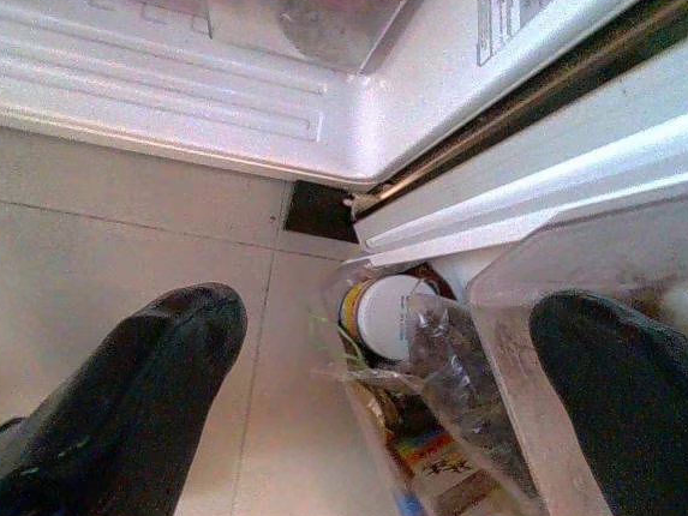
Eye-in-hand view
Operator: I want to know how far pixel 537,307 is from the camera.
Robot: Roughly 105 millimeters.
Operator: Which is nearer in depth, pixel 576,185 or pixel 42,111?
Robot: Pixel 576,185, I think.
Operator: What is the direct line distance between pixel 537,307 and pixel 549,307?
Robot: The distance is about 5 millimeters.
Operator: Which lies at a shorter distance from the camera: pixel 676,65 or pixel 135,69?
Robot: It looks like pixel 676,65 is nearer.
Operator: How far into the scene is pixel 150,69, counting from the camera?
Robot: I'd estimate 498 millimeters.
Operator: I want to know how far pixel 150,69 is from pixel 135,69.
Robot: The distance is about 15 millimeters.
